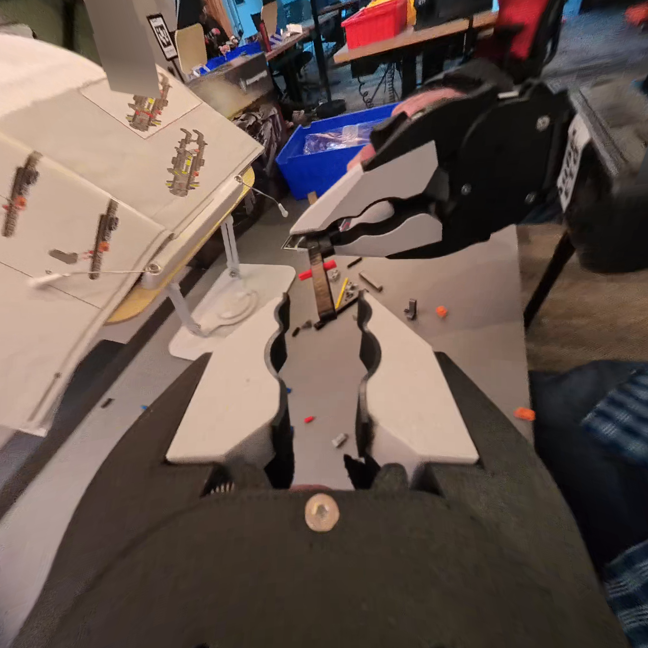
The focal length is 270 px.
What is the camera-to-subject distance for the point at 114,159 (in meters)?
0.316

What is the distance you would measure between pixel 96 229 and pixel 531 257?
62.66 inches

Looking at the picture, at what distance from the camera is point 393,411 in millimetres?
72

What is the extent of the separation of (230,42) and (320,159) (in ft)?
11.322

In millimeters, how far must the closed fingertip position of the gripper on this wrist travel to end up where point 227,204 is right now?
303

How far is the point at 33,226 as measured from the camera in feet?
0.810

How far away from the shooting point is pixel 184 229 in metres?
0.326

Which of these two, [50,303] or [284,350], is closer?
[284,350]

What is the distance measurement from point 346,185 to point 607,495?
0.356 meters

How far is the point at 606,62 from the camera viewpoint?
2.355 meters

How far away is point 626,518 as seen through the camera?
23.9cm

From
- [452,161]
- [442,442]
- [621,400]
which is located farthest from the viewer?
[621,400]

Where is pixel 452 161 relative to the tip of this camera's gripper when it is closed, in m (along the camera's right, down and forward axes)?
(0.074, -0.079, 0.006)

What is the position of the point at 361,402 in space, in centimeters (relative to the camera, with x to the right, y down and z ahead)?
(1.0, 2.2, 7.5)

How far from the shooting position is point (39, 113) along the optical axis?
0.961ft

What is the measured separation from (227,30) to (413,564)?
4.942m

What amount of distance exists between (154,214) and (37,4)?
283.94 inches

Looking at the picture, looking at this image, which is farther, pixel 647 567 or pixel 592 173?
pixel 647 567

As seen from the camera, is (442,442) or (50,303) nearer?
(442,442)

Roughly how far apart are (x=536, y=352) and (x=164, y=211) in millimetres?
1213

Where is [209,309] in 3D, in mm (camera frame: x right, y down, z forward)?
(-210, -27, 496)

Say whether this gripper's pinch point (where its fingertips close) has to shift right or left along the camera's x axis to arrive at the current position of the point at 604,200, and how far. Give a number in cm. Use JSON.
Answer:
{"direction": "right", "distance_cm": 9.9}

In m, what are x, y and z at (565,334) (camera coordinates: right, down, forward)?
(0.912, 0.039, 1.025)

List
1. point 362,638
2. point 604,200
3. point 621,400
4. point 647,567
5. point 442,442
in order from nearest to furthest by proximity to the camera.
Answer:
point 362,638
point 442,442
point 604,200
point 647,567
point 621,400

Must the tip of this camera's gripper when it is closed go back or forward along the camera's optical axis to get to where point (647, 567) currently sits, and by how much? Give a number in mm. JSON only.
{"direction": "forward", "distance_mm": 70}

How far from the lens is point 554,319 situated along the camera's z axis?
3.505 feet

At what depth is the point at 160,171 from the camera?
34.0 centimetres
